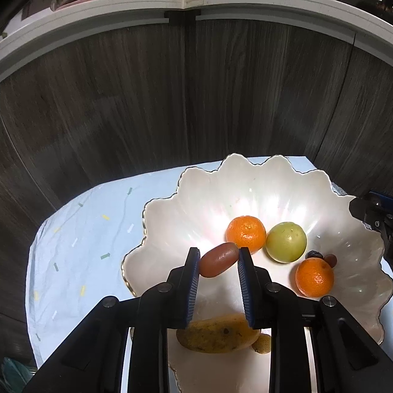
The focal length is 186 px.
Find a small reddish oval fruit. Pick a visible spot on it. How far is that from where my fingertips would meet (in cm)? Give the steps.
Where the fingertips would meet: pixel (218, 254), depth ≈ 13.1 cm
Small reddish oval fruit: pixel (218, 263), depth ≈ 10.9 cm
Ahead = object depth − fingertip depth = 10.9 − 13.1 = -2.2 cm
Right of the fingertips ≈ 0.1 cm
Down from the fingertips ≈ 0.0 cm
Straight-line distance = √(ahead² + right² + down²) = √((-2.2)² + 0.1² + 0.0²) = 2.2 cm
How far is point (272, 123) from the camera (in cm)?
37.4
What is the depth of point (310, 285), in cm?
16.2
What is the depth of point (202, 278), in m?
0.197
